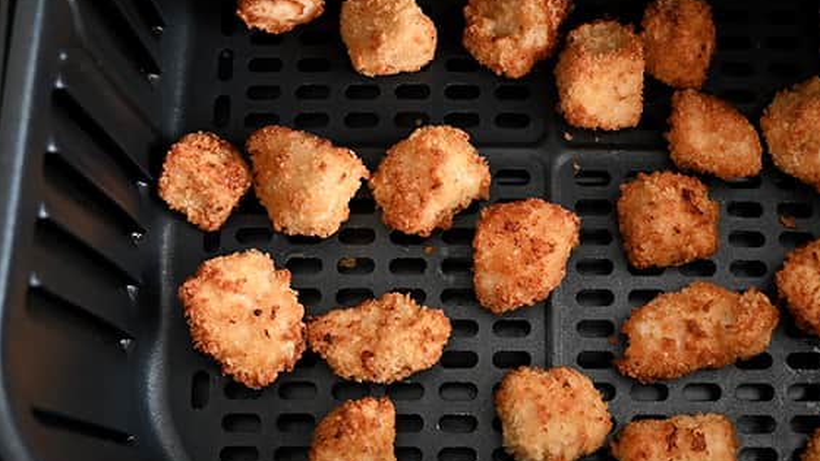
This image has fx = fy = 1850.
(1) Guess how far the breaded chicken nugget at (x=696, y=331) is from the lens. In mm, please.
Solution: Roughly 439 millimetres
(2) camera to the air fryer drawer at (x=230, y=455) distance pls
In mm, please.
Solution: Roughly 441 millimetres
(3) What distance separates the air fryer drawer at (x=230, y=455) from the breaded chicken nugget at (x=696, y=331) (mm)?
Solution: Roughly 115 millimetres
(4) Find the depth of the surface at (x=192, y=300). In mm, please.
Solution: Roughly 437 millimetres
(5) Checking: how far is the surface at (x=715, y=212) from my camera right now (mm)?
Solution: Roughly 453 millimetres
(6) What's the camera depth reading for the surface at (x=397, y=392) (mm)?
Solution: Roughly 447 millimetres
